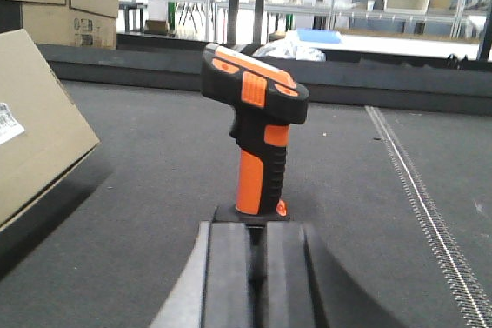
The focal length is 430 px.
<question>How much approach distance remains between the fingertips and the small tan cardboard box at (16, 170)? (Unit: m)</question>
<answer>0.268 metres.</answer>
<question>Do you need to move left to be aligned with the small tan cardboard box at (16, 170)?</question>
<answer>Yes.</answer>
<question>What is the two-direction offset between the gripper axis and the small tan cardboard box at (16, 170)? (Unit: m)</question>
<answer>0.220 metres to the left, 0.102 metres down.</answer>
